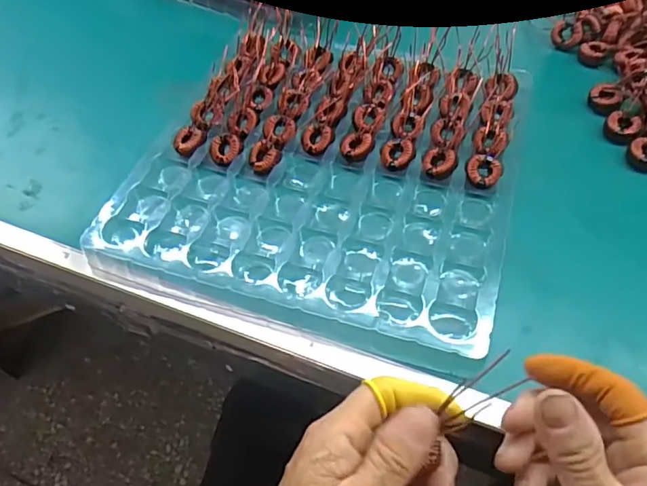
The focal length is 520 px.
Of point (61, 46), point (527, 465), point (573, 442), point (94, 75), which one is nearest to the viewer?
point (573, 442)

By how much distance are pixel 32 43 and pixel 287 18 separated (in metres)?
0.338

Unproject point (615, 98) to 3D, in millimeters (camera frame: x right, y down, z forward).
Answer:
(249, -123, 441)

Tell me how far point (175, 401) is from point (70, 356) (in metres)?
0.254

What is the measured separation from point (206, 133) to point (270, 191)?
0.086 m

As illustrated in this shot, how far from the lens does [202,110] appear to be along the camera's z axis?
1.464ft

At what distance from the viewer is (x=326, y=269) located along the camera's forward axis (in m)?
0.359

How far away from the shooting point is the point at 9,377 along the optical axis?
107.7 centimetres

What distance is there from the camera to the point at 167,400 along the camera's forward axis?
1.059 meters

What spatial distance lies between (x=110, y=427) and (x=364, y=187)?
88.6 centimetres

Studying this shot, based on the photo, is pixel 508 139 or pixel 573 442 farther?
pixel 508 139

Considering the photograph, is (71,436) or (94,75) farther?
(71,436)

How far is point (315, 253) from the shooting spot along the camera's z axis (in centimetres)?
38.2

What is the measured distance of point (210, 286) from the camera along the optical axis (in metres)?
0.347

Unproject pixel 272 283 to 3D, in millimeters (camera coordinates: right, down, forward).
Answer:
(-34, 27, 349)

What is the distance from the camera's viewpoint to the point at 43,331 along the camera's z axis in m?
1.097

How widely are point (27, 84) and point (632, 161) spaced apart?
0.568m

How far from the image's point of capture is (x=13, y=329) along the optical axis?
1069 millimetres

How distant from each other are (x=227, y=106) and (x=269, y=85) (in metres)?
0.046

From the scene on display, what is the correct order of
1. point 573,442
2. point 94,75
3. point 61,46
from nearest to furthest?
point 573,442
point 94,75
point 61,46

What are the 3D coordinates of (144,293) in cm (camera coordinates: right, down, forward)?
(-12.7, 3.6, 36.8)

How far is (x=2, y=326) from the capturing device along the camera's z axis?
1.055 m

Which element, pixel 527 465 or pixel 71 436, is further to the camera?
pixel 71 436
